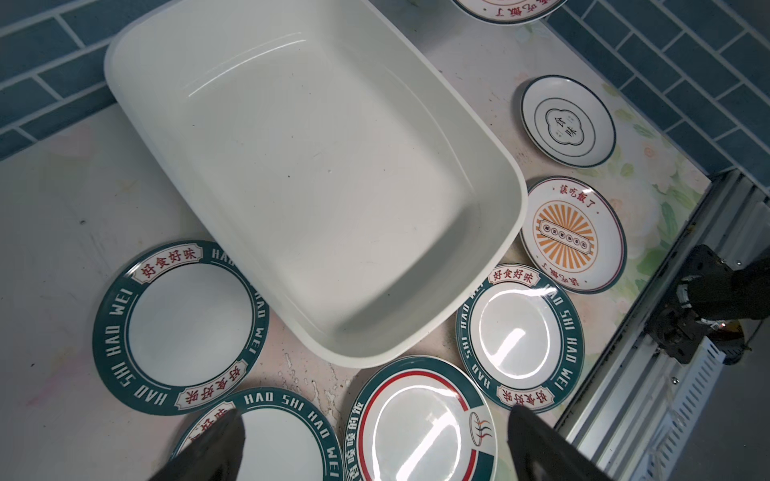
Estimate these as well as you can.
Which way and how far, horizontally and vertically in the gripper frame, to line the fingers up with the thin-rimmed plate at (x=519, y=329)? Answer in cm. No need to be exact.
It's 21 cm right and 16 cm down in the gripper's frame.
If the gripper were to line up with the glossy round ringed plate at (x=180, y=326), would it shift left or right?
Going by the photo, left.
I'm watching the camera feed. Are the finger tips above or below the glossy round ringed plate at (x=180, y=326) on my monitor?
The finger tips appear below the glossy round ringed plate at (x=180, y=326) in the photo.
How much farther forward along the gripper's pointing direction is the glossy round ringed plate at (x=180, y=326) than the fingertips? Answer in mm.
Looks like 193 mm.
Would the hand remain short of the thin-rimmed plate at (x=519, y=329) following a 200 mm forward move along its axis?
Yes
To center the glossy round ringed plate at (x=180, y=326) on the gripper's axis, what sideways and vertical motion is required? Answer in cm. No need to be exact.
Shift 22 cm left and 12 cm down.
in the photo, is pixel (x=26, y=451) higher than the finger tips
No.
